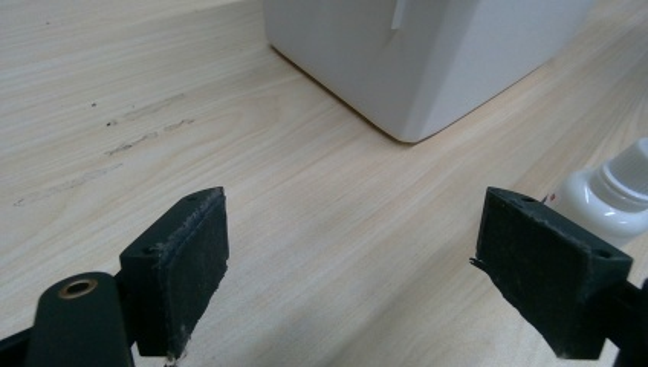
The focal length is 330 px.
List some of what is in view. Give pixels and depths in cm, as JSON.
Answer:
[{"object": "bottle", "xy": [612, 190], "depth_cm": 11.4}]

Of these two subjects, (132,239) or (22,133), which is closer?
(132,239)

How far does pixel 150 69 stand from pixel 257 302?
7.43 inches

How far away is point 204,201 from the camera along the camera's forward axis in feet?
0.286

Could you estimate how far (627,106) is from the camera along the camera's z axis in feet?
0.857

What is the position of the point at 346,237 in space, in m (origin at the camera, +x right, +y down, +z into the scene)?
(0.012, 0.027, 0.162)

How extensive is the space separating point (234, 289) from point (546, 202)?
0.441 feet

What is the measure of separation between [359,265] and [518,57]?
0.173m

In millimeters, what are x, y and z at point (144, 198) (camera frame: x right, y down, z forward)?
(-90, 8, 167)

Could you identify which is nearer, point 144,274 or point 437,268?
point 144,274

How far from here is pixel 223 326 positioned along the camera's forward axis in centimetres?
13.2

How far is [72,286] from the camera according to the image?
6.2cm

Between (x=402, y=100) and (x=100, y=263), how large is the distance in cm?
16.5

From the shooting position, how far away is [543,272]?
0.249ft

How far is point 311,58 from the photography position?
8.98 inches

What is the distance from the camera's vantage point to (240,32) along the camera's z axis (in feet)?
0.912

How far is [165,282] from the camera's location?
64 millimetres

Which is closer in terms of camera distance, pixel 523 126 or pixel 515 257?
pixel 515 257
